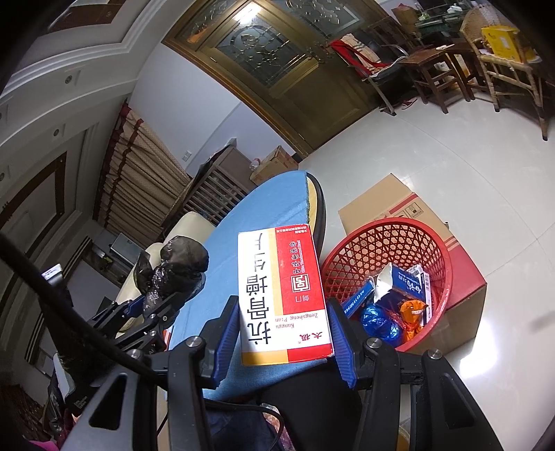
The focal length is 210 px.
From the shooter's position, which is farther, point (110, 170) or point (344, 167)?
point (110, 170)

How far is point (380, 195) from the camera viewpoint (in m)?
0.59

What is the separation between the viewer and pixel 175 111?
236.3 cm

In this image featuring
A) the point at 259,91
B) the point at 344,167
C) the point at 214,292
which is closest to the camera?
the point at 214,292

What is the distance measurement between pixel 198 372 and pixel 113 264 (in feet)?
15.89

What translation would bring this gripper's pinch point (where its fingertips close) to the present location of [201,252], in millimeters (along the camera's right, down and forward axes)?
(-100, -27, 124)

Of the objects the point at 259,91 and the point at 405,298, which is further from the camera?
the point at 259,91

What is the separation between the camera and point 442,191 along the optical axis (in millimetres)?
914

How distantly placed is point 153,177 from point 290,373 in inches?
145.57

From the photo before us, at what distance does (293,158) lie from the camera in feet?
9.27

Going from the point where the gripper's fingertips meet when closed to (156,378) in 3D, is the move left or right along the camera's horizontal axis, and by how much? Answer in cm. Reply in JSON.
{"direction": "left", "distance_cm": 4.8}

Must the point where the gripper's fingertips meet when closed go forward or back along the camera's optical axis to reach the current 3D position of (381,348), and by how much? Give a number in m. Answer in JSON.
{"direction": "back", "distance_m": 0.057}

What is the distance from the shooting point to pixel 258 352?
10.1cm

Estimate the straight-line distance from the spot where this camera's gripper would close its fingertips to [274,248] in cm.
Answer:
3.4

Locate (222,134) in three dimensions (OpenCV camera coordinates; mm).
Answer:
(-813, -1541, 2631)

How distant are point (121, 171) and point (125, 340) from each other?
406.5 centimetres

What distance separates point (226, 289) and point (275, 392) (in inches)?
14.74

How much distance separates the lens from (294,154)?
2.79 m

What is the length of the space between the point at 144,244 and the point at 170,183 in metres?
1.77

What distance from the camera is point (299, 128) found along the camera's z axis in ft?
8.33

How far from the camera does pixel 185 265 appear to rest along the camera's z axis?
236mm

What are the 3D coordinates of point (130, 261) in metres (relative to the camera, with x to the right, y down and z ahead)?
(-3.043, 0.344, 3.548)

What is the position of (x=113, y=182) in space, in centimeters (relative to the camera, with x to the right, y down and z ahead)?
(-314.0, -117.1, 298.7)

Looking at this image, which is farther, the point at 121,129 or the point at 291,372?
the point at 121,129

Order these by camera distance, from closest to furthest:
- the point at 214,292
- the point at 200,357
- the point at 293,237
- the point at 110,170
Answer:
the point at 200,357 < the point at 293,237 < the point at 214,292 < the point at 110,170

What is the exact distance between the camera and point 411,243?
1.096 feet

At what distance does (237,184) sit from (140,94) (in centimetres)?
225.2
